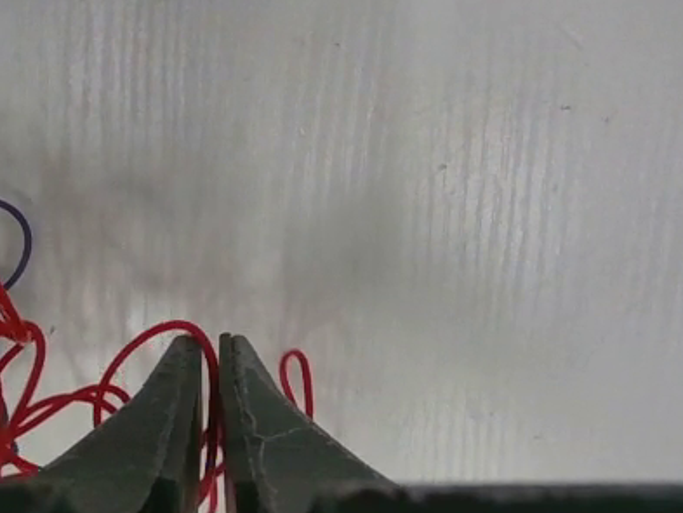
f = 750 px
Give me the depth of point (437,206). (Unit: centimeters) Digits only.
18.3
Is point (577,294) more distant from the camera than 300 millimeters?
Nope.
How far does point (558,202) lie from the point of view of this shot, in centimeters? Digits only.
18.2
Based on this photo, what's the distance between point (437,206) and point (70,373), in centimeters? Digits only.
10.7
